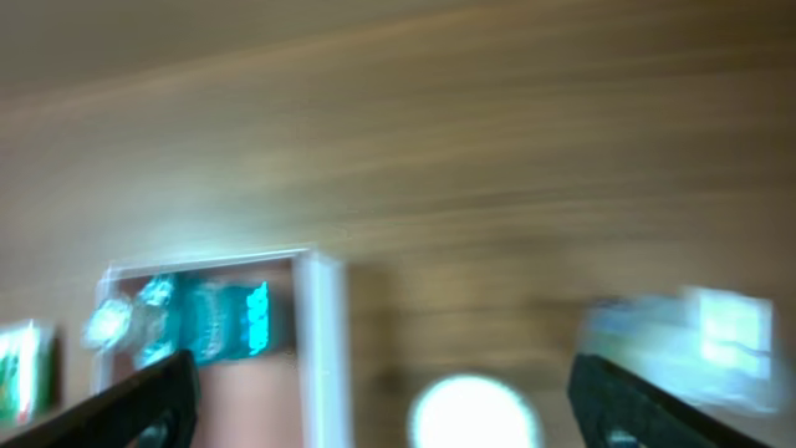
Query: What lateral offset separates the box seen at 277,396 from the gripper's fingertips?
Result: For the box seen at 277,396: 118 millimetres left.
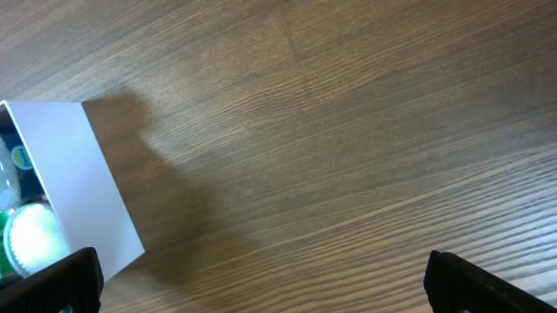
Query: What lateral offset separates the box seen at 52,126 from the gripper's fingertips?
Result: For the box seen at 52,126: 223 millimetres left.
